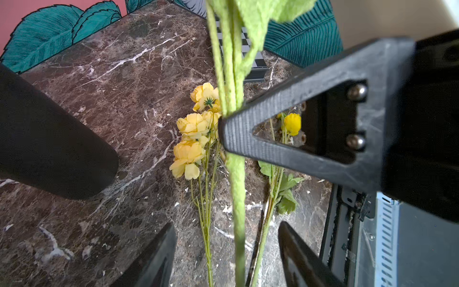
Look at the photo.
In the camera's view, which way would the black cylinder at (x=55, y=156) need to slide to line up with the yellow flower at (x=192, y=126): left or right?
Answer: Right.
To move the yellow flower at (x=192, y=126) onto the spot of the black cylinder at (x=55, y=156) by the shortest path, which way does it go in the image, right or left?
Answer: Left.
Is `depth(the yellow flower at (x=192, y=126)) - depth(the black cylinder at (x=55, y=156))` negative or positive?
Answer: Positive.
